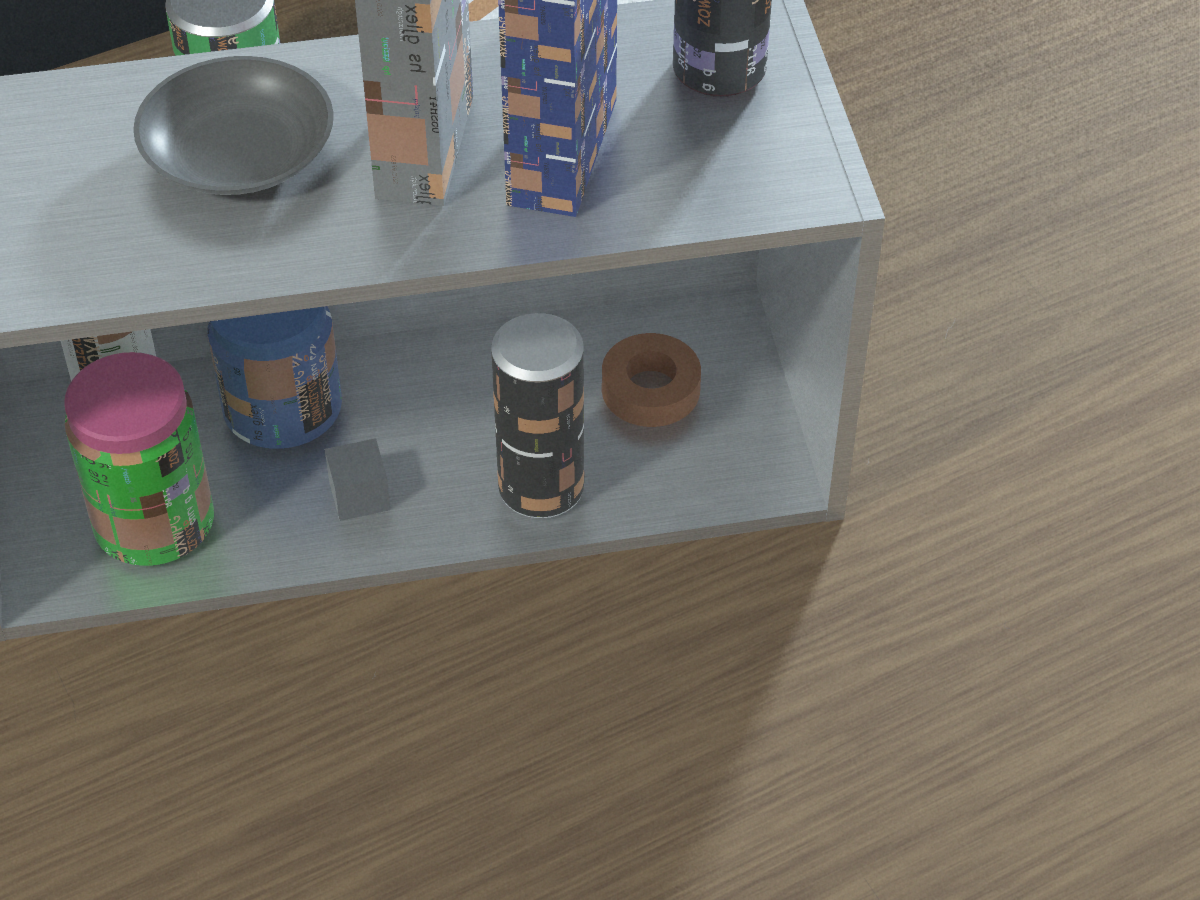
(1) Depth reading at the block @ (x=357, y=479) in feet?
Solution: Maybe 4.5ft.
(2) Estimate the distance between the camera and the jar @ (x=277, y=376). Answer in feet.
Solution: 4.5ft or so.
(3) How long would a straight line from the spot at pixel (x=265, y=417) to the spot at pixel (x=730, y=415) be in feet?
Solution: approx 1.0ft
